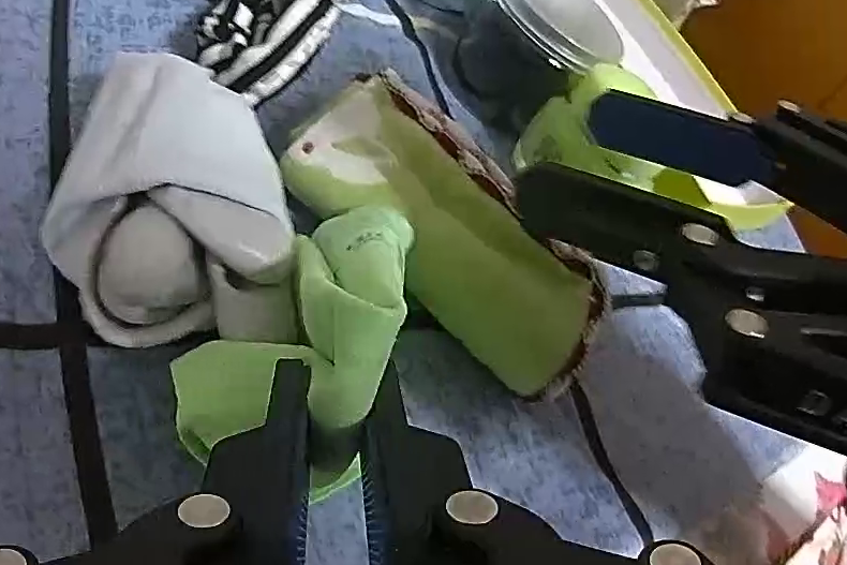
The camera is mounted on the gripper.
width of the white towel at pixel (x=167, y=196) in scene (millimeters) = 56
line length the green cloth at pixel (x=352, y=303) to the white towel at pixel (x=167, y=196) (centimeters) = 5.3
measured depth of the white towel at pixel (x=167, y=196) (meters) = 0.142
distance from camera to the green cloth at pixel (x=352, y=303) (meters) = 0.111
